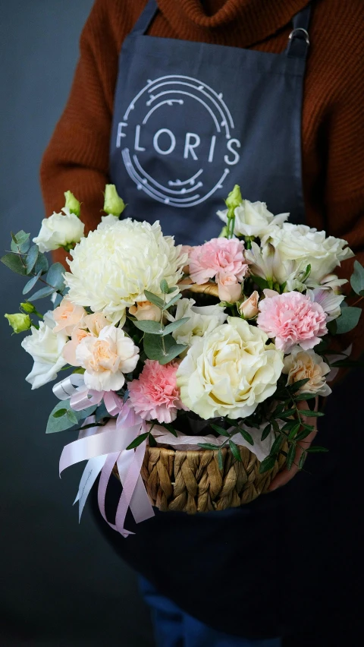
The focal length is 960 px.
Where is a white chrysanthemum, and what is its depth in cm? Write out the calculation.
Location: (121, 266)
Endpoints: (70, 289), (179, 245)
Size in the image = sqrt((179 - 70)^2 + (289 - 245)^2) = 118 px
Real size ≈ 11.8 cm
Distance = focal length * real size / size in the image = 960 * 11.8 / 118 = 96.0 cm
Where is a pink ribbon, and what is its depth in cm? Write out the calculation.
Location: (114, 453)
Endpoints: (92, 391), (132, 534)
Size in the image = sqrt((132 - 92)^2 + (534 - 391)^2) = 148 px
Real size ≈ 15.7 cm
Distance = focal length * real size / size in the image = 960 * 15.7 / 148 = 101.8 cm
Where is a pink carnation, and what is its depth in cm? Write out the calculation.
Location: (292, 320)
Endpoints: (259, 309), (326, 332)
Size in the image = sqrt((326 - 259)^2 + (332 - 309)^2) = 71 px
Real size ≈ 7.1 cm
Distance = focal length * real size / size in the image = 960 * 7.1 / 71 = 96.0 cm
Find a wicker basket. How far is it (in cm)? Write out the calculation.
Location: (203, 478)
Endpoints: (115, 472), (274, 475)
Size in the image = sqrt((274 - 115)^2 + (475 - 472)^2) = 159 px
Real size ≈ 17.1 cm
Distance = focal length * real size / size in the image = 960 * 17.1 / 159 = 103.2 cm
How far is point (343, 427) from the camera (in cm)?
149.7
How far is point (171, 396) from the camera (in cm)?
97.6
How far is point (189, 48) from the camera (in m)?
1.317
